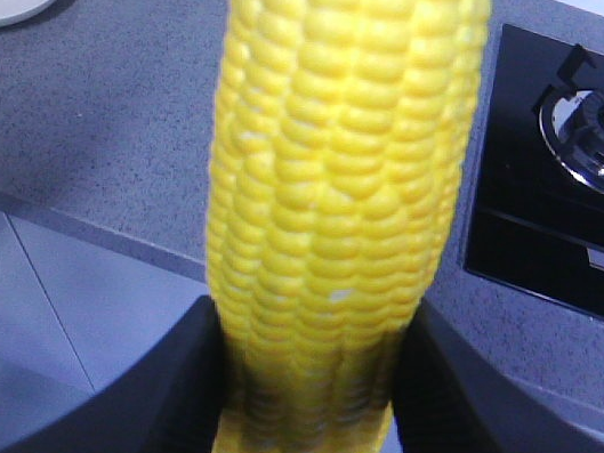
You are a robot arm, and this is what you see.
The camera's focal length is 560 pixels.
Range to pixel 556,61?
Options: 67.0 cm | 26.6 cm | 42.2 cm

67.0 cm

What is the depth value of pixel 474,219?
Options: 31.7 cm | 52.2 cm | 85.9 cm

52.2 cm

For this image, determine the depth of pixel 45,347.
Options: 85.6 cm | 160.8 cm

85.6 cm

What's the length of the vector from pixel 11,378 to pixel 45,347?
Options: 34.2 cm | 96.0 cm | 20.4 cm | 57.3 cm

34.2 cm

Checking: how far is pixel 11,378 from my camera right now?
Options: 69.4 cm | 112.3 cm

112.3 cm

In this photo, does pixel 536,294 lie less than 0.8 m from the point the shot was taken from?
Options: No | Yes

Yes

